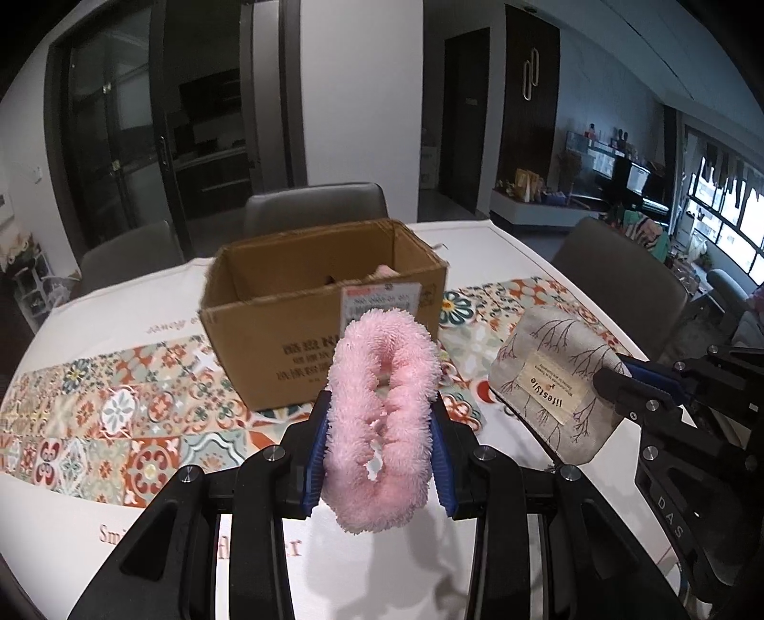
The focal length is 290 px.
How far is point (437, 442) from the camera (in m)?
0.09
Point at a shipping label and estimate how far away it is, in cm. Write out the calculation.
Pixel: (377, 298)
Edges: (341, 312), (421, 290)
Size in pixels = sqrt((421 - 341)^2 + (312 - 290)^2) = 83 px
Actual size ≈ 7.7 cm
Depth = focal length * actual size / size in pixels = 290 * 7.7 / 83 = 26.9 cm
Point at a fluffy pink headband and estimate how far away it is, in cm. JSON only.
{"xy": [382, 425], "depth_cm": 10.2}
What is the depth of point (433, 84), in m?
2.61
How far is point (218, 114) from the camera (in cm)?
238.8
